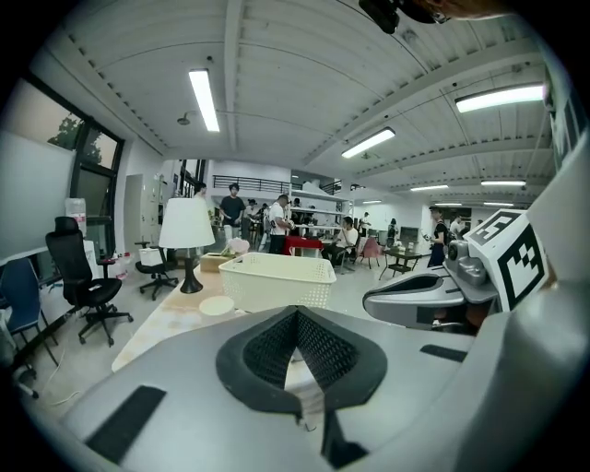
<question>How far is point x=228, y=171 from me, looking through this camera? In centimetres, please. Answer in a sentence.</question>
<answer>Seen from the camera, point x=228, y=171 lies at a depth of 508.6 centimetres.</answer>
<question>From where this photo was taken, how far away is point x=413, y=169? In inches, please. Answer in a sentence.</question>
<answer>The camera is separated from point x=413, y=169 by 113.6 inches.</answer>
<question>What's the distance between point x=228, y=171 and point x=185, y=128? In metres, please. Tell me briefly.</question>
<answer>Straight-line distance, point x=228, y=171 to point x=185, y=128: 3.264 metres.</answer>
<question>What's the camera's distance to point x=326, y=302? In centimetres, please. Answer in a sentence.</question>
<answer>From the lens, point x=326, y=302 is about 36.0 centimetres away.</answer>
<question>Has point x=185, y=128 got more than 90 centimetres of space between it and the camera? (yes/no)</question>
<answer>Yes.</answer>
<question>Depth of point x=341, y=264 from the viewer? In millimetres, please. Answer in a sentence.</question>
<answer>In camera coordinates, point x=341, y=264 has a depth of 3005 millimetres.</answer>
